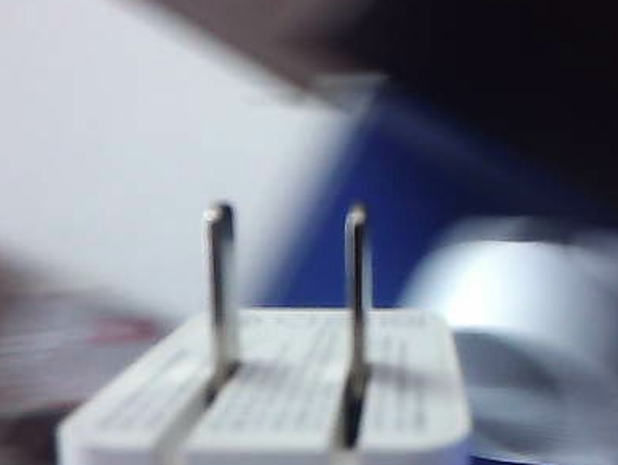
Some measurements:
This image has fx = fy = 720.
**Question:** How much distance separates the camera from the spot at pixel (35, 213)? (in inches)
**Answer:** 65.8

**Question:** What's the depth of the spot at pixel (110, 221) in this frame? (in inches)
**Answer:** 65.0

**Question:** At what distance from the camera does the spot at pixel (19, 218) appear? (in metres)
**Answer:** 1.680

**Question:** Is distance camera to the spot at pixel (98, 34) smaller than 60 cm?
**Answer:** no

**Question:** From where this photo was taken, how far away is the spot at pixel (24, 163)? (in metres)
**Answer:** 1.638

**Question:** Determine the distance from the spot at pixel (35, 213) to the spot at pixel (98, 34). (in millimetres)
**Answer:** 413

